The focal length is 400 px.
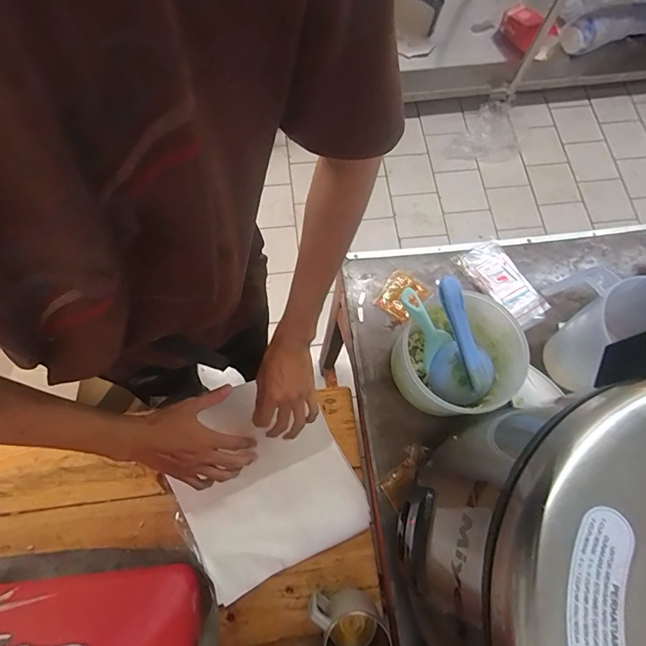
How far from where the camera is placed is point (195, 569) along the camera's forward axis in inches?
23.01

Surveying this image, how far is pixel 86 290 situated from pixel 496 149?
6.001ft

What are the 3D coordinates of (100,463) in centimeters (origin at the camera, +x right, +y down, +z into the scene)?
(-35.3, 22.3, 64.2)

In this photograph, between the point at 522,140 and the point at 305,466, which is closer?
the point at 305,466

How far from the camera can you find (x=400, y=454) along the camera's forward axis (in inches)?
23.93

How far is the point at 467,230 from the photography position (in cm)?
162.5

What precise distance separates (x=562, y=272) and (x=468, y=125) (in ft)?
4.377

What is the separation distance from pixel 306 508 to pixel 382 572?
5.63 inches

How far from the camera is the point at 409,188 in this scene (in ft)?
5.498

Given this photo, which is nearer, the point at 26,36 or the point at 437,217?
the point at 26,36

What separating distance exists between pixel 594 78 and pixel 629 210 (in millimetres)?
567

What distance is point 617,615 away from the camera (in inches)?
9.62

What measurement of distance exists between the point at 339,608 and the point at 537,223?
4.998ft

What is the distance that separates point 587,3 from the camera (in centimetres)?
185.6

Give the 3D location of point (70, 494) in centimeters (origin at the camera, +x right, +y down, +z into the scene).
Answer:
(-39.1, 26.6, 62.7)

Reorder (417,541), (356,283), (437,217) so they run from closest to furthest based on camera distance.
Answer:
(417,541)
(356,283)
(437,217)

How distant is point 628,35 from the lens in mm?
1646

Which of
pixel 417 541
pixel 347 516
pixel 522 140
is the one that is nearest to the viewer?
pixel 417 541

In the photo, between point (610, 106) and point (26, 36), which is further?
point (610, 106)

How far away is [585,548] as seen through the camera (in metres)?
0.256

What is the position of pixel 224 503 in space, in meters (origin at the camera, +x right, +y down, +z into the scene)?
(-0.153, 0.280, 0.631)

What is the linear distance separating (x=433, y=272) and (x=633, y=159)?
5.390 feet

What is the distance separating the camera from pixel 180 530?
0.616 meters
